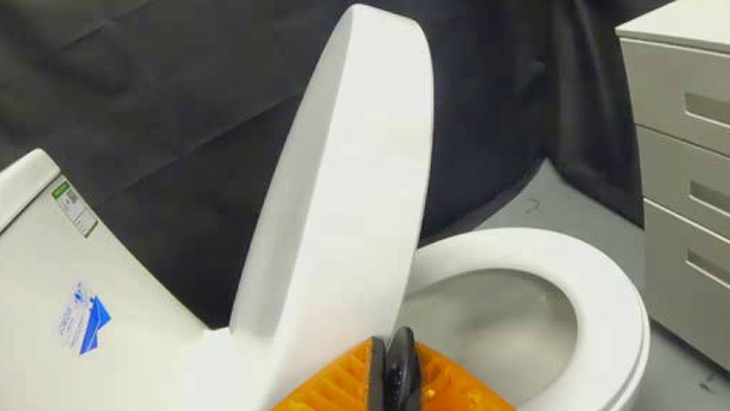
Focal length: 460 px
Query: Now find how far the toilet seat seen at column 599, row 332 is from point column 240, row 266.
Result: 90.6 centimetres
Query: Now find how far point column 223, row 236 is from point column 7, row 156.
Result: 57.3 centimetres
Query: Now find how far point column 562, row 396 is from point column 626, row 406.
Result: 4.9 centimetres
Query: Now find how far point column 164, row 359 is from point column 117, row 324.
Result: 6.3 centimetres
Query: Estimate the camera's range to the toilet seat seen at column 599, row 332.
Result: 30.1 centimetres
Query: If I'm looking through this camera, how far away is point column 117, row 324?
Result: 36.3 centimetres
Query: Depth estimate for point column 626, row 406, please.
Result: 25.8 centimetres
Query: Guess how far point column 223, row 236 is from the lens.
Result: 103.9 centimetres
